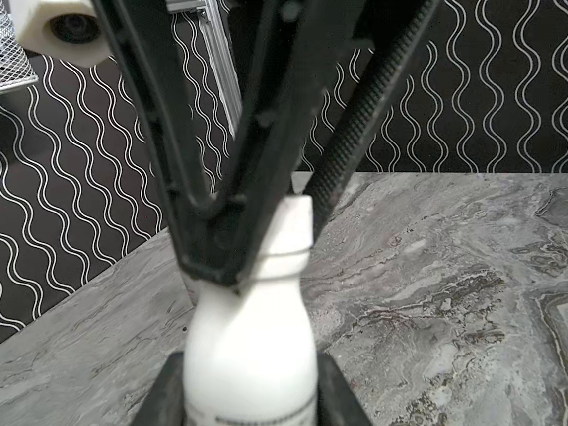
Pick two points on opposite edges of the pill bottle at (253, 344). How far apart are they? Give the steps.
True span ≈ 3.0 cm
Edges: (185, 344), (315, 344)
Span in the image = 315 - 185 = 130 px
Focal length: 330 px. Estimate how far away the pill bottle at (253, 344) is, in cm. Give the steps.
Depth = focal length · true span / span in the image = 330 · 3.0 / 130 = 7.6 cm
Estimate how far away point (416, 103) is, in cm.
58.3
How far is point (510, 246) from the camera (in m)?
0.363
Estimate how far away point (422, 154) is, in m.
0.616
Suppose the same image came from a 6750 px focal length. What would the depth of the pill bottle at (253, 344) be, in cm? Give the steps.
Depth = focal length · true span / span in the image = 6750 · 3.0 / 130 = 155.8 cm
